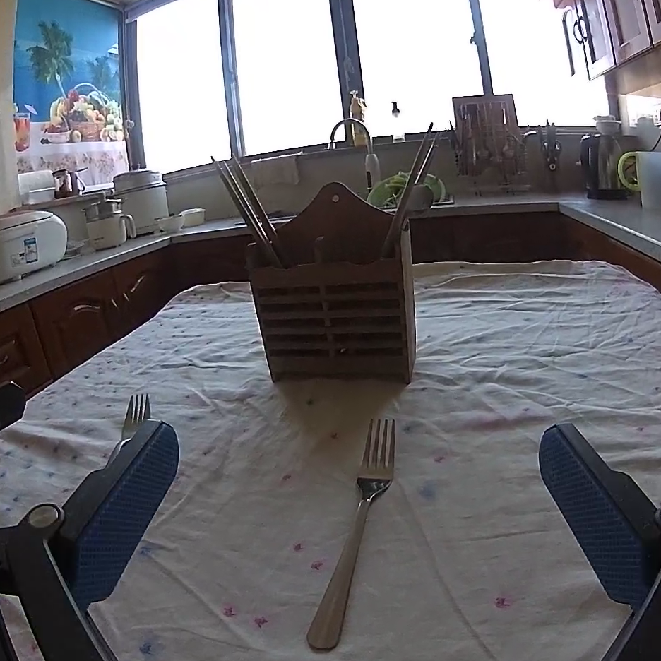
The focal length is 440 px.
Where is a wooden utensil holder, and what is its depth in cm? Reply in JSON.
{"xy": [337, 314], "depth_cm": 39.7}
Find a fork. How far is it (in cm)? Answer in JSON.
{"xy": [376, 471], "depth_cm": 27.7}
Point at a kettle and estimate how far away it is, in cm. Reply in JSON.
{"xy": [599, 149], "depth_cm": 123.7}
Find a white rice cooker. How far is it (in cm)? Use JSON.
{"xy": [15, 244], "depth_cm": 107.1}
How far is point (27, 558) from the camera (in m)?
0.05
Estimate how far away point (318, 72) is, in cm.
202.4
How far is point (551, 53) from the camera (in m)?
1.73
